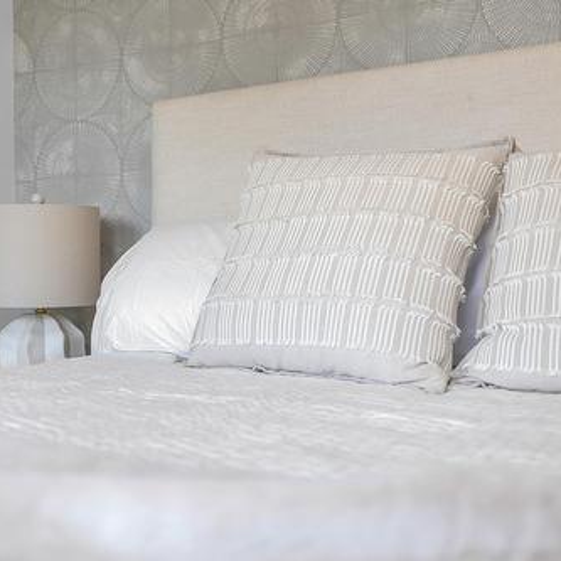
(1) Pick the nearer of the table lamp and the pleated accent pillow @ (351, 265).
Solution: pleated accent pillow
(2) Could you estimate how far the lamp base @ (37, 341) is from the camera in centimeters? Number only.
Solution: 338
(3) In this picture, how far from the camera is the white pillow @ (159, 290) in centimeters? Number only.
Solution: 289
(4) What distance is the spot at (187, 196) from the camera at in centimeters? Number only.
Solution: 333
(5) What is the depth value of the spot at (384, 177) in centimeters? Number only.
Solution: 259
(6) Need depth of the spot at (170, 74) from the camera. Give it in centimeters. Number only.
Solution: 354
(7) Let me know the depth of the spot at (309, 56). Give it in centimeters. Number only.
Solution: 324
